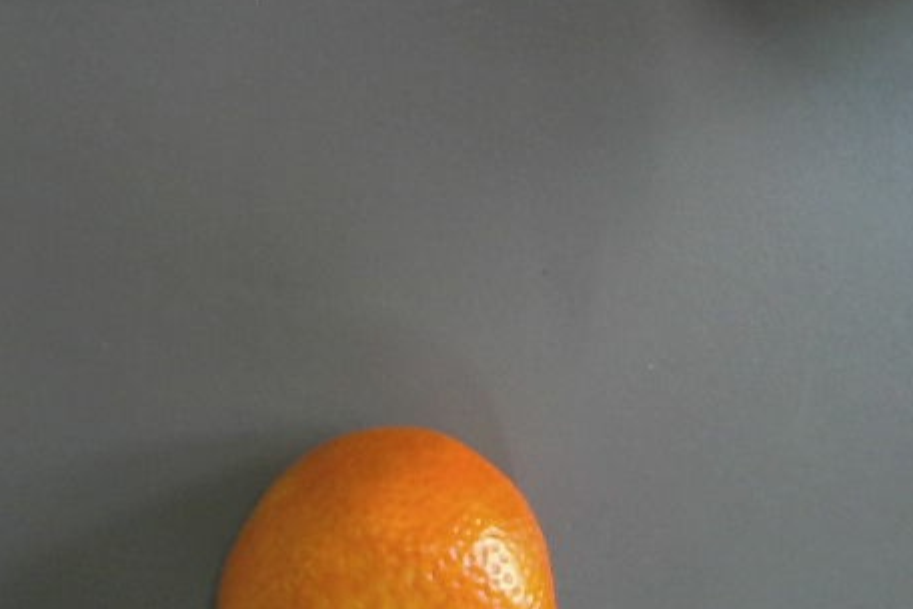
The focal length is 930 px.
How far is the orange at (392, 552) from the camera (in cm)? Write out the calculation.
Actual span ≈ 6.4 cm
Endpoints: (231, 552), (547, 552)
Span in pixels = 547 - 231 = 316 px
Depth = focal length × actual span / span in pixels = 930 × 6.4 / 316 = 18.8 cm
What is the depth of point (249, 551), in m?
0.183
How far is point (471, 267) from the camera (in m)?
0.225
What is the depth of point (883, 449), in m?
0.235
